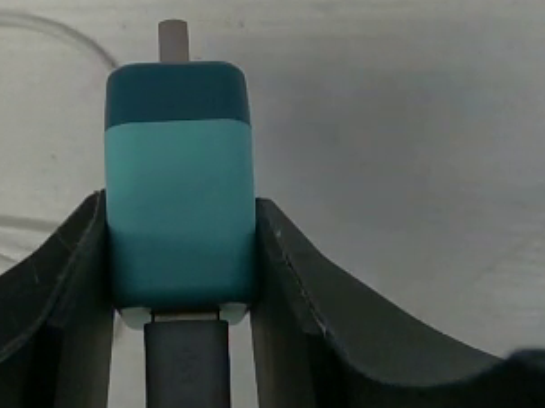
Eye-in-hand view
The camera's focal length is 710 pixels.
Say the depth of the teal charger.
A) 126 millimeters
B) 53 millimeters
C) 34 millimeters
D) 81 millimeters
A) 126 millimeters
will need to grip the teal charger, how wide is it
A) 26 millimeters
B) 44 millimeters
A) 26 millimeters
wondering how long the teal charger is
A) 69 millimeters
B) 44 millimeters
C) 28 millimeters
B) 44 millimeters
